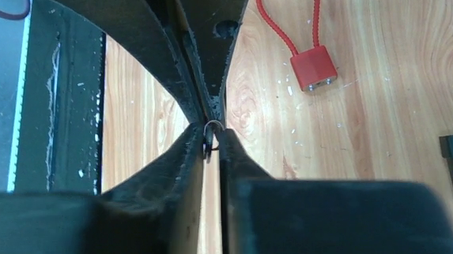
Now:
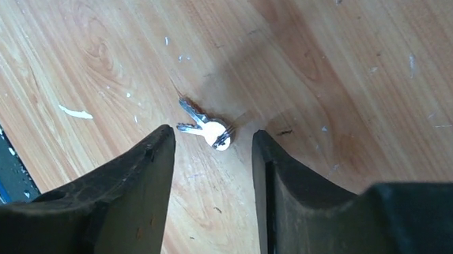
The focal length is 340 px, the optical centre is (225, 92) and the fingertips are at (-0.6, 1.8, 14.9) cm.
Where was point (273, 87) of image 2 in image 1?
[341, 176]
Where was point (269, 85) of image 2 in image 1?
[340, 175]
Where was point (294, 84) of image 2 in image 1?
[352, 178]
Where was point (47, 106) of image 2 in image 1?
[168, 124]
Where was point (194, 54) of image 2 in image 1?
[306, 144]
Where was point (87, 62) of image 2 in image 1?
[228, 116]
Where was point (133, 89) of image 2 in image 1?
[253, 144]
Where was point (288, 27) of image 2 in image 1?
[362, 155]
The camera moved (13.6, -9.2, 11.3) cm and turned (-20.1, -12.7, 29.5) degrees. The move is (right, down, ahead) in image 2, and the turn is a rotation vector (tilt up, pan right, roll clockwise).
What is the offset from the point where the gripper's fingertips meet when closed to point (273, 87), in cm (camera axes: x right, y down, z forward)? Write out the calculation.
Same point in image 1: (341, 176)
Lens distortion: small
Without the rotation = (341, 176) rotated by (20.1, 12.7, -29.5) degrees = (431, -35)
Parallax in x = 431 - 273 = 158 px
Pixels from centre = 431 - 225 = 206 px
Depth = (focal length * move right - pixels from centre * move ahead) / parallax = (340 * 13.6 - 206 * 11.3) / 158 = (4624 - 2327.8) / 158 = 2296.2 / 158 = 14.5 cm
Right of the camera = (x - centre x) * depth / focal length = (273 - 225) * 14.5 / 340 = 2.0 cm
Down from the camera = (y - centre y) * depth / focal length = (87 - 92) * 14.5 / 340 = -0.2 cm
Offset = (right, down, depth) - fingertips = (2.0, -0.2, 14.5) - (-0.6, 1.8, 14.9) = (2.6, -2.0, -0.4) cm
If I closed now, would that point be between the fingertips? maybe
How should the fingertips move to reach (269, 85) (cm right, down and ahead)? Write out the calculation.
Same point in image 1: (340, 175)
Lens distortion: small
Without the rotation = (340, 175) rotated by (20.1, 12.7, -29.5) degrees = (429, -35)
Parallax in x = 429 - 269 = 160 px
Pixels from centre = 429 - 225 = 204 px
Depth = (focal length * move right - pixels from centre * move ahead) / parallax = (340 * 13.6 - 204 * 11.3) / 160 = (4624 - 2305.2) / 160 = 2318.8 / 160 = 14.5 cm
Right of the camera = (x - centre x) * depth / focal length = (269 - 225) * 14.5 / 340 = 1.9 cm
Down from the camera = (y - centre y) * depth / focal length = (85 - 92) * 14.5 / 340 = -0.3 cm
Offset = (right, down, depth) - fingertips = (1.9, -0.3, 14.5) - (-0.6, 1.8, 14.9) = (2.5, -2.1, -0.4) cm
If I closed now, would that point be between the fingertips? maybe
